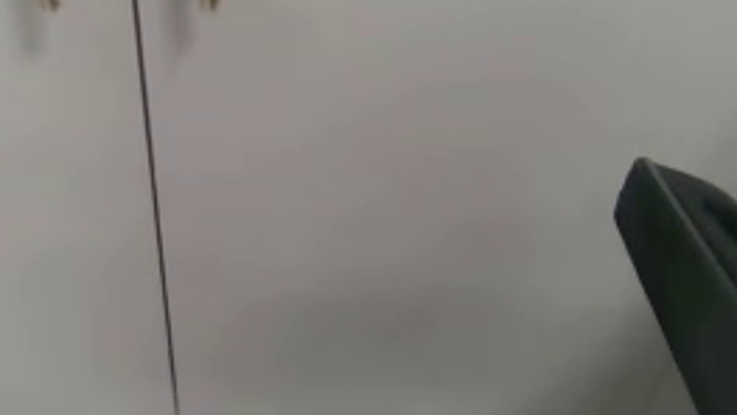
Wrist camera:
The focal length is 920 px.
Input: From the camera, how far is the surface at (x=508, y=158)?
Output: 0.567 metres.
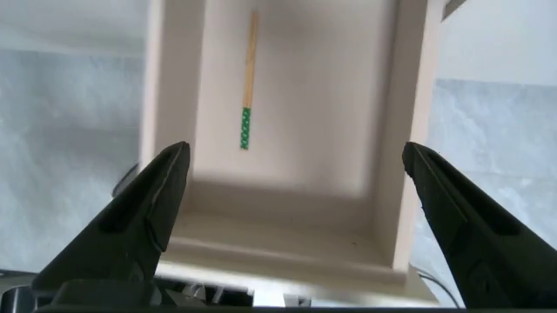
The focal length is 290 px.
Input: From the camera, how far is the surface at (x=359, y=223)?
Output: 0.503 metres.
